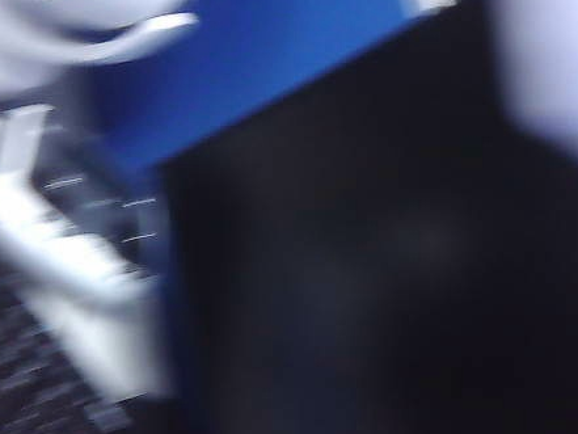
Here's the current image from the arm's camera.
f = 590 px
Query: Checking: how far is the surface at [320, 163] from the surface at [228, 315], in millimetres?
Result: 137
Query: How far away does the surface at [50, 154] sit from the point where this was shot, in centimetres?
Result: 56.6
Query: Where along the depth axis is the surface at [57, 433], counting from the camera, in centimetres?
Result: 46.9
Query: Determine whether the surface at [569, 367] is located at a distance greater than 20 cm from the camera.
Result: yes
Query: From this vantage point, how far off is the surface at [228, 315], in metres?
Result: 0.463
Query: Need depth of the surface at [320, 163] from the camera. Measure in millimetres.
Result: 439
